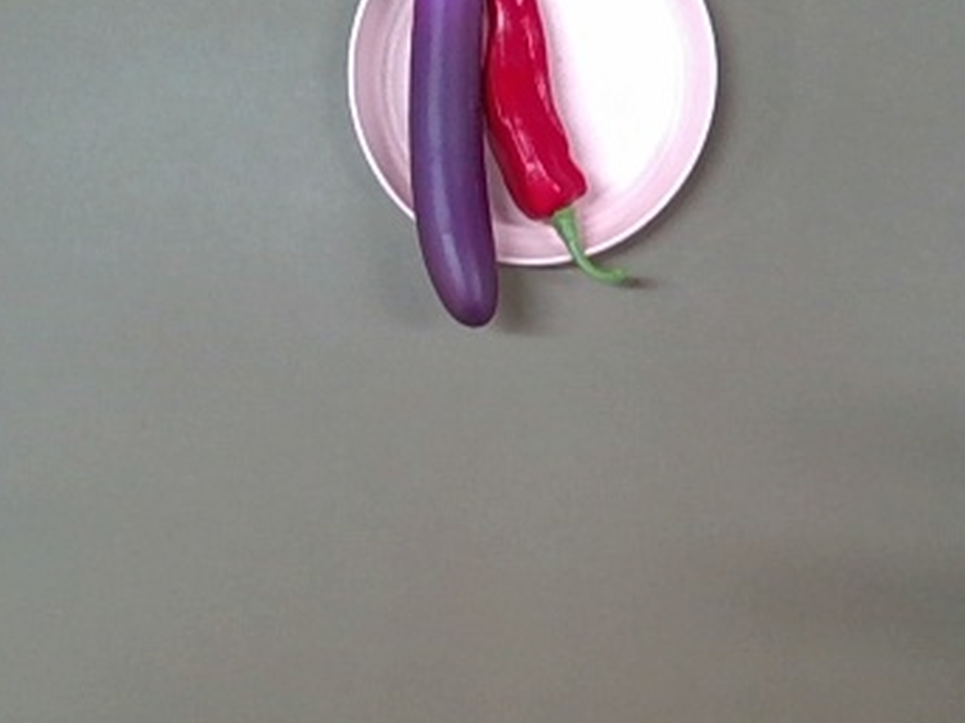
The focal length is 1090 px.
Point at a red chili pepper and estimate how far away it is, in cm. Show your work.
Pixel: (530, 144)
Endpoints: (490, 144), (560, 121)
Apparent span = sqrt((560 - 490)**2 + (144 - 121)**2) = 74 px
Real span ~ 3.9 cm
Depth = focal length * real span / apparent span = 1090 * 3.9 / 74 = 57.4 cm
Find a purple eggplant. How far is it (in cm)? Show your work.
Pixel: (451, 192)
Endpoints: (410, 74), (478, 72)
Apparent span = sqrt((478 - 410)**2 + (74 - 72)**2) = 68 px
Real span ~ 3.4 cm
Depth = focal length * real span / apparent span = 1090 * 3.4 / 68 = 54.5 cm
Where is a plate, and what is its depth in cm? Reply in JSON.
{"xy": [631, 37], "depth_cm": 59.3}
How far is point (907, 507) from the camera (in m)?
0.636
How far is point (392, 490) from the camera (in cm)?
65.1
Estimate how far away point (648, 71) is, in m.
0.595
